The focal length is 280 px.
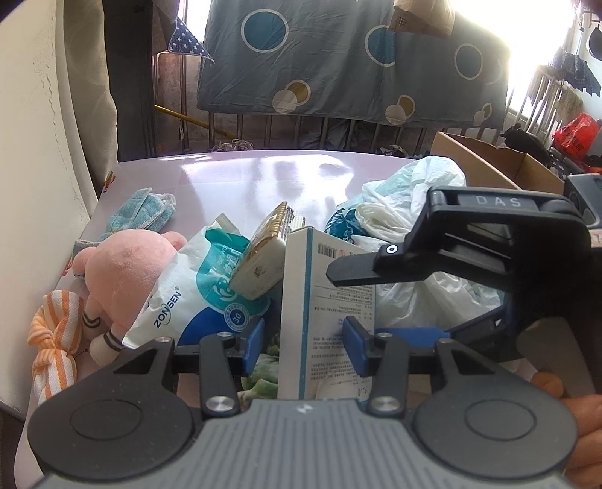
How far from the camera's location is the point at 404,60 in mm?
1059

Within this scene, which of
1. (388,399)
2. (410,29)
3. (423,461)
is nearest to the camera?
(423,461)

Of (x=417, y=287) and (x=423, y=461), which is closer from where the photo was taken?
(x=423, y=461)

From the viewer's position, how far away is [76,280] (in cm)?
22.9

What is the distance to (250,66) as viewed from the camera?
3.353 feet

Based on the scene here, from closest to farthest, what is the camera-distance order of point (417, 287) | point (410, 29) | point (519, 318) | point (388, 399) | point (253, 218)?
point (388, 399)
point (519, 318)
point (417, 287)
point (253, 218)
point (410, 29)

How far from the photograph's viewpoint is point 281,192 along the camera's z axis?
0.37 metres

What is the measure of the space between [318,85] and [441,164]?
1134 mm

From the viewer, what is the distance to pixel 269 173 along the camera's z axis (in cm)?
40.6

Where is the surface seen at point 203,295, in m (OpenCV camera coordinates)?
(-0.066, 0.025, 0.173)

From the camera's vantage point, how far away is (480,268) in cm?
10.4

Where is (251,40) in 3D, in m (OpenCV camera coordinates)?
(-0.233, -0.932, 0.934)

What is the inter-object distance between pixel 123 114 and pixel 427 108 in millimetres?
1389

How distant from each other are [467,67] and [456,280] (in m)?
1.55

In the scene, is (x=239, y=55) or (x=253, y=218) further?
(x=239, y=55)

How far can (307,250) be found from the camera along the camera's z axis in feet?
0.48

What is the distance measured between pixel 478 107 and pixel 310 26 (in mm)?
1032

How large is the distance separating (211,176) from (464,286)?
1.164 feet

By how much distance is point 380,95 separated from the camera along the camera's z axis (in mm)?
1191

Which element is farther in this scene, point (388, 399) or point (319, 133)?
point (319, 133)

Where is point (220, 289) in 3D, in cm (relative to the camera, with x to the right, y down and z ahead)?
(-5.8, 2.3, 18.4)

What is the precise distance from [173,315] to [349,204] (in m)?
0.21

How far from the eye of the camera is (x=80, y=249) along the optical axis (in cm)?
20.2
